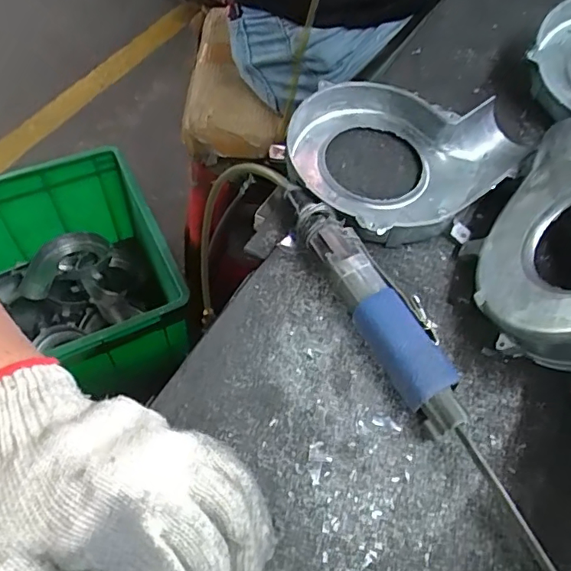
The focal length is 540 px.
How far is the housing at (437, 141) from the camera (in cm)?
44.3
